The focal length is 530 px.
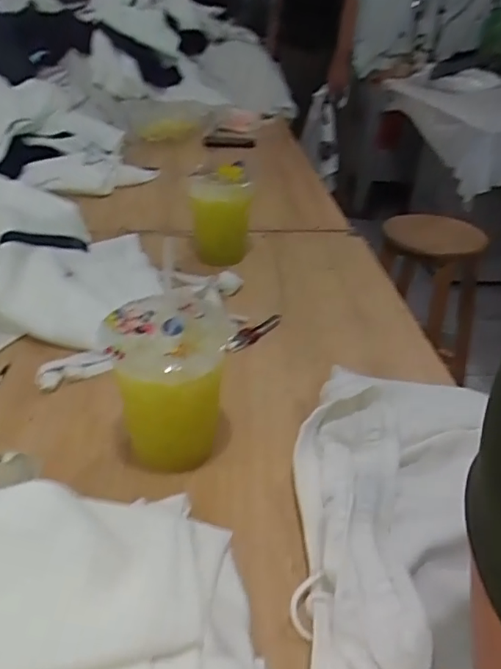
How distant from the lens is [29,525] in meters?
0.353

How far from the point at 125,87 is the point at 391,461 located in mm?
1389

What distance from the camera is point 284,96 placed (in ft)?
6.496

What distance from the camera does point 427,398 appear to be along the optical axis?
612 mm

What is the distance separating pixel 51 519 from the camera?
0.359m

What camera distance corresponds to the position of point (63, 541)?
35.1 centimetres

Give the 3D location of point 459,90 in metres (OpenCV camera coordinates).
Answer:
(0.923, -1.078, 2.325)

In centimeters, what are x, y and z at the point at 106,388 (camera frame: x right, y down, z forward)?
(-16.6, 6.2, 60.7)

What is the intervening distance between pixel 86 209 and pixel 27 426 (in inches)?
27.65

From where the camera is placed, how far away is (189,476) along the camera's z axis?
505mm

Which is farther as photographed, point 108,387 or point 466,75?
point 466,75

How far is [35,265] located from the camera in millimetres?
715

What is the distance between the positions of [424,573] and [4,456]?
0.397 metres

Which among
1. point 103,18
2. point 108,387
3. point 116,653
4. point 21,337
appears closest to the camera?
point 116,653

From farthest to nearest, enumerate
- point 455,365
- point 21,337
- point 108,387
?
point 455,365, point 21,337, point 108,387

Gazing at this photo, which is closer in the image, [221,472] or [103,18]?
[221,472]

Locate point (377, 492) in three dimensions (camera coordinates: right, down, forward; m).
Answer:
(0.113, 0.141, 0.469)

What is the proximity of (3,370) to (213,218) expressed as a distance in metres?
0.383

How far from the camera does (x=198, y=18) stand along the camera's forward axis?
177.7 cm

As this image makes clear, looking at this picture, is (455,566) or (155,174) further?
(155,174)

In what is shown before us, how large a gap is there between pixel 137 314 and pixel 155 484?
160 millimetres

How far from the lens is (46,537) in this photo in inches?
13.74

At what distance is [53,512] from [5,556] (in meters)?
0.040
